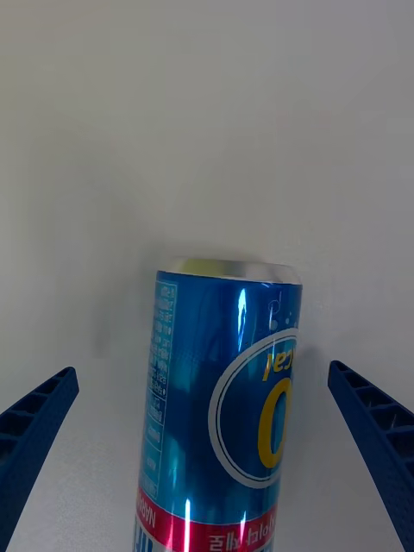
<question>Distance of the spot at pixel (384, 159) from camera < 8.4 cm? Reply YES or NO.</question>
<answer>NO.</answer>
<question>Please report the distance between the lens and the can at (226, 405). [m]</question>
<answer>Approx. 0.102 m.</answer>
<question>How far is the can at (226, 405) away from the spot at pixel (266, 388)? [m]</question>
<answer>Approx. 0.013 m.</answer>
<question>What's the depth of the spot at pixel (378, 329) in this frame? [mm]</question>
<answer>Approx. 145 mm.</answer>
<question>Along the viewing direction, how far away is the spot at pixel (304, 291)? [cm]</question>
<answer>Approx. 14.6 cm.</answer>
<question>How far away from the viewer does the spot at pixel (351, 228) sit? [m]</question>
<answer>Approx. 0.145 m.</answer>
